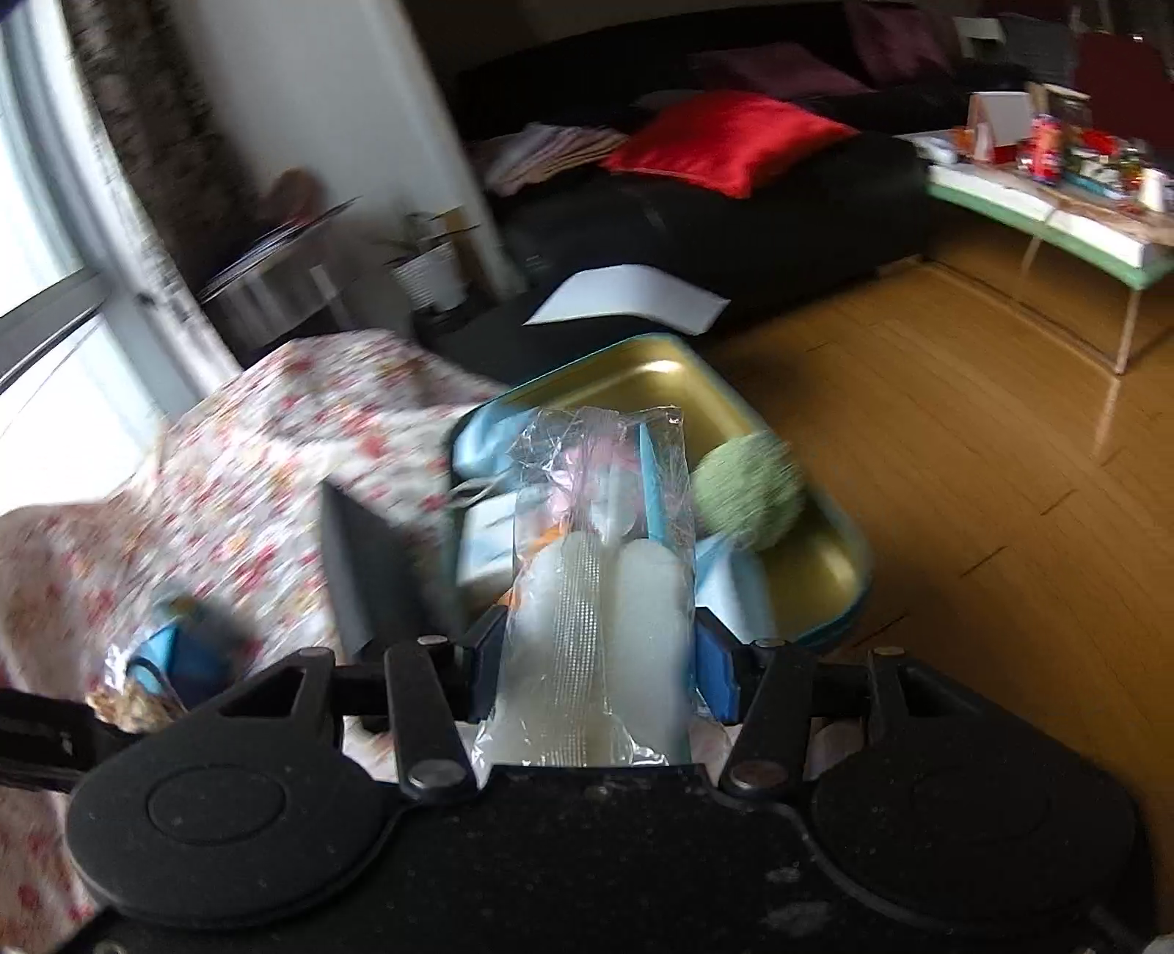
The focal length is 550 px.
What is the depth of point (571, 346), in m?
0.683
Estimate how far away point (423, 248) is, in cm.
105.9
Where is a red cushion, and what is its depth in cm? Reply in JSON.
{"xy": [727, 140], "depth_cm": 89.6}
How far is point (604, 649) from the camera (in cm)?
12.0
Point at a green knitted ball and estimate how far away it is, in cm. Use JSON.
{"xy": [748, 485], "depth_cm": 25.7}
